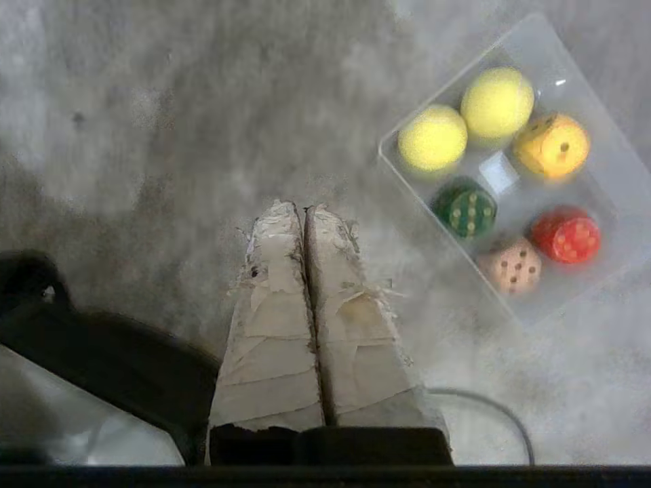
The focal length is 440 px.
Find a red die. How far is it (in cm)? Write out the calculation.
Pixel: (567, 238)
Edge pixels: (545, 213), (590, 258)
Span in pixels = sqrt((590 - 545)**2 + (258 - 213)**2) = 64 px
Real span ~ 6.4 cm
Depth = focal length * real span / span in pixels = 440 * 6.4 / 64 = 44.0 cm
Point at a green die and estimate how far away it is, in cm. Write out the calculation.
Pixel: (465, 205)
Edge pixels: (444, 187), (488, 231)
Span in pixels = sqrt((488 - 444)**2 + (231 - 187)**2) = 62 px
Real span ~ 6.3 cm
Depth = focal length * real span / span in pixels = 440 * 6.3 / 62 = 44.7 cm
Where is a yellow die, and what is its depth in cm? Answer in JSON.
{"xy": [552, 146], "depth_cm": 42.4}
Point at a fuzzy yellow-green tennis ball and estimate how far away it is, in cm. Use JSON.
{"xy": [432, 139], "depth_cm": 41.9}
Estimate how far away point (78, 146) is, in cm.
50.5
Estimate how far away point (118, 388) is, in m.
0.352
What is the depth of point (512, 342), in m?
0.535
